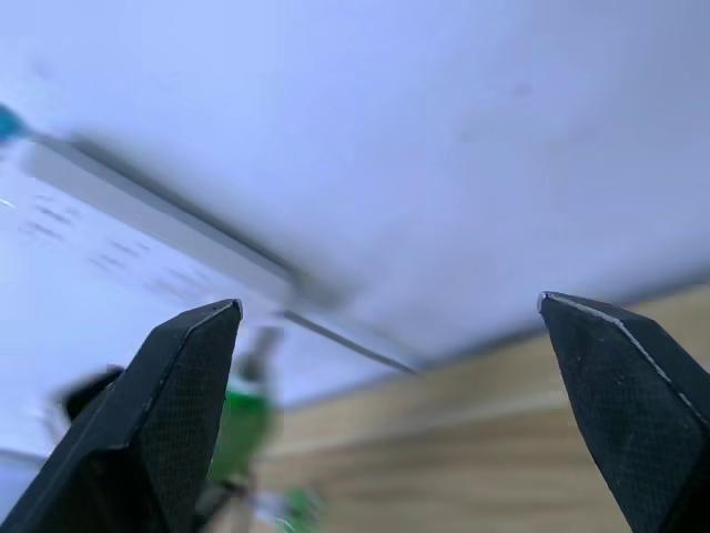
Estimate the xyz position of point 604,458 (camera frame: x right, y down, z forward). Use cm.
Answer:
(4.5, 3.5, 7.7)

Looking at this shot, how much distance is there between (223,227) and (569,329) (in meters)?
0.257

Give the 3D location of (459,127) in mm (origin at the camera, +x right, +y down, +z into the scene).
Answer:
(51, -68, 211)

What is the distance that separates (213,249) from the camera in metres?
0.278

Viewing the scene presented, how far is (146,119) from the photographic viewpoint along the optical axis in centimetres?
23.7

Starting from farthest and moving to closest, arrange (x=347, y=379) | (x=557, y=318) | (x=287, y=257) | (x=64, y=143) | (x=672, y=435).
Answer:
(x=347, y=379) > (x=287, y=257) > (x=64, y=143) > (x=557, y=318) > (x=672, y=435)

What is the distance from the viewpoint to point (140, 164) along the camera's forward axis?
26.6cm

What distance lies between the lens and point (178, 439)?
0.068 meters

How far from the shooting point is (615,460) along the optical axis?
0.074m

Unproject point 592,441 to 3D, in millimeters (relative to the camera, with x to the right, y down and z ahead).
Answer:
(45, 33, 81)

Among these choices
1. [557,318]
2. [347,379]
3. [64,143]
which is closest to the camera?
[557,318]

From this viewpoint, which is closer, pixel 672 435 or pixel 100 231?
pixel 672 435

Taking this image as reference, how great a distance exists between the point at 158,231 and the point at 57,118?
0.084 metres

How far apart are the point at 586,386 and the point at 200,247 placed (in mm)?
242

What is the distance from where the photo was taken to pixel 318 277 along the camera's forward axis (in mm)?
341

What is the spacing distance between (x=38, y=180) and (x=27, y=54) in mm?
64

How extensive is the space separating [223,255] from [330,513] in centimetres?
28.4

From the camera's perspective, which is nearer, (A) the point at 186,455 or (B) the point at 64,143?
(A) the point at 186,455

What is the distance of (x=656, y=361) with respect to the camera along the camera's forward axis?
0.066 metres

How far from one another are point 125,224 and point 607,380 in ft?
0.869

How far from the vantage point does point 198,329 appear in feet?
0.254

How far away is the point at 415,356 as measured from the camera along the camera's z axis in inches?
16.83

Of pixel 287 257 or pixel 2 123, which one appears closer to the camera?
pixel 2 123
